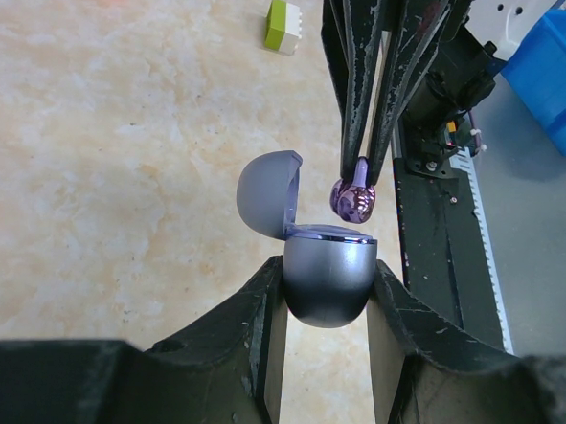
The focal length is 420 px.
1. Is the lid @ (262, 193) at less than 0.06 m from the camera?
No.
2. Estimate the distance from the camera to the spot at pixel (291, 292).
Approx. 0.116 m.
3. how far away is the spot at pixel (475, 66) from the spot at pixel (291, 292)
Approx. 0.431 m.
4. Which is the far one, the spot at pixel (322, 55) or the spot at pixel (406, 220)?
The spot at pixel (322, 55).
